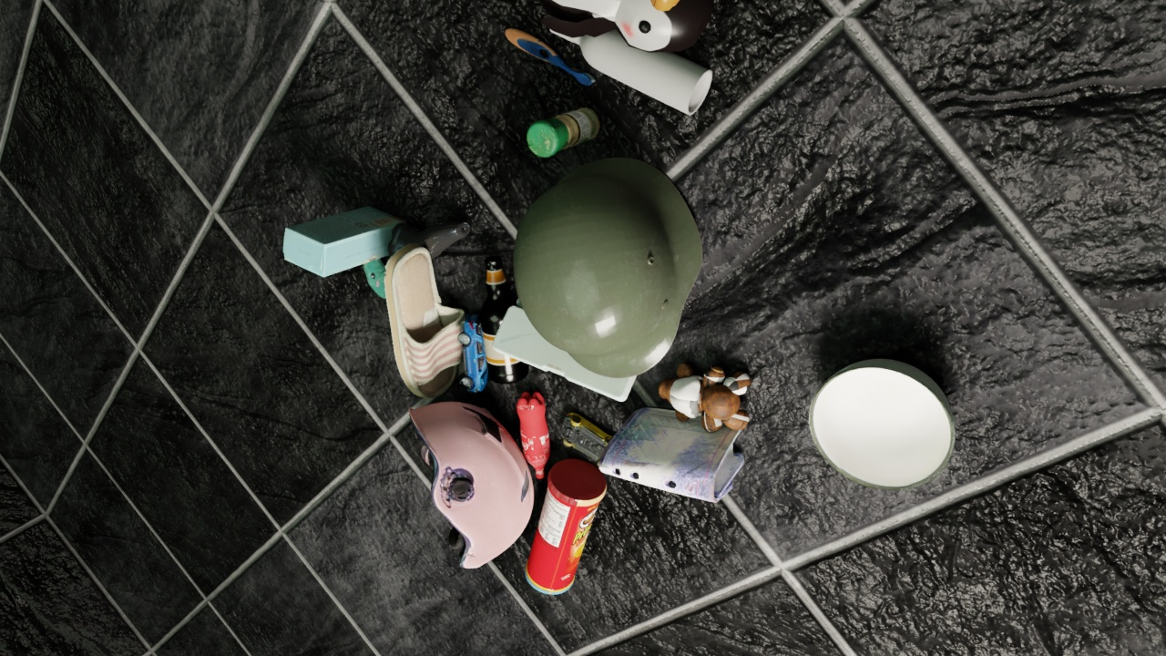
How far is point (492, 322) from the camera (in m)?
1.155
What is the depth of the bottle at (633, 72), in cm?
94.1
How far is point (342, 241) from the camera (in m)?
1.173
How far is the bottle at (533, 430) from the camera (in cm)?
125.4
